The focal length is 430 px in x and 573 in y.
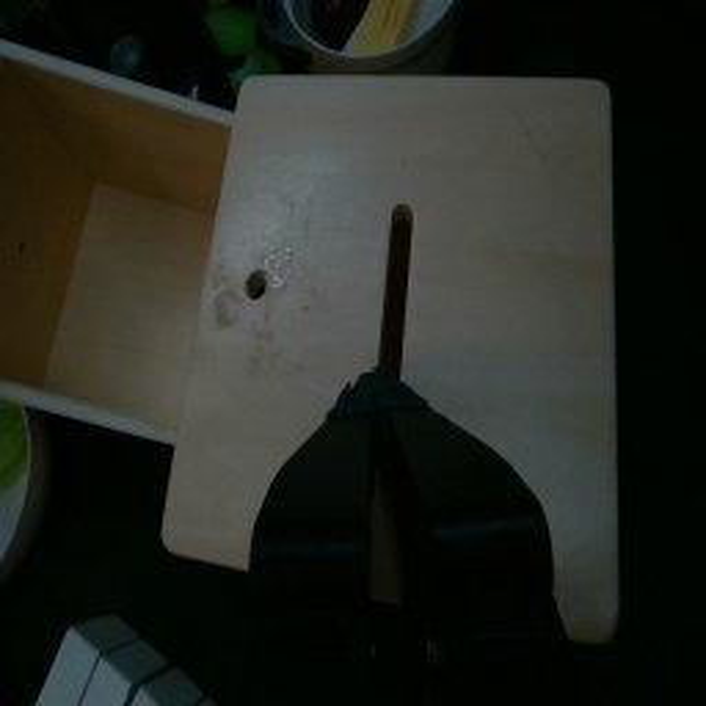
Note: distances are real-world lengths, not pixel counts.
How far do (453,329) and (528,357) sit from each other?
2.4cm

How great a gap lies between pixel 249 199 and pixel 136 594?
0.184 meters

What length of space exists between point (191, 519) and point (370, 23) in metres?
0.231

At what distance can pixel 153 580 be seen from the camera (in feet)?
0.794

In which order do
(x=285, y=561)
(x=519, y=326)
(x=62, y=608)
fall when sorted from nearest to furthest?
(x=285, y=561)
(x=519, y=326)
(x=62, y=608)

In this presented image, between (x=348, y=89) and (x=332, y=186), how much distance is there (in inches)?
1.31

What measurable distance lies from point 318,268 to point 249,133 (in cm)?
5.6

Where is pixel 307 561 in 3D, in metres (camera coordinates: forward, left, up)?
(0.070, 0.007, -0.025)

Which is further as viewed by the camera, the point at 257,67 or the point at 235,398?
the point at 257,67

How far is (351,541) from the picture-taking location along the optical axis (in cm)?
7.2

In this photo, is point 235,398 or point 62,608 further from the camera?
point 62,608

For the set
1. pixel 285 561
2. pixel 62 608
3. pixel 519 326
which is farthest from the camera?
pixel 62 608

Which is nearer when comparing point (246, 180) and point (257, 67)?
point (246, 180)

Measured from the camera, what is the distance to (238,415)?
147mm

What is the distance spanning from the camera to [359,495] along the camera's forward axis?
3.24 inches

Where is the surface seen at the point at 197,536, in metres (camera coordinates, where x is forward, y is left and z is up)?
(0.139, 0.050, -0.044)

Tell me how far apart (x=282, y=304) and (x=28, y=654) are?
23.2 centimetres

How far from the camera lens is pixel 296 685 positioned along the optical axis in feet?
0.211

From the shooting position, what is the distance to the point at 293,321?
0.151m

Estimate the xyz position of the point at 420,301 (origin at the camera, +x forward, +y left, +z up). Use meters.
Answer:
(0.146, -0.023, 0.013)

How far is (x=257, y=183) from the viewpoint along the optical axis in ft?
0.549

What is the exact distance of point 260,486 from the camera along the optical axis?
140 mm

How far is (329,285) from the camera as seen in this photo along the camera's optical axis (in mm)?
152
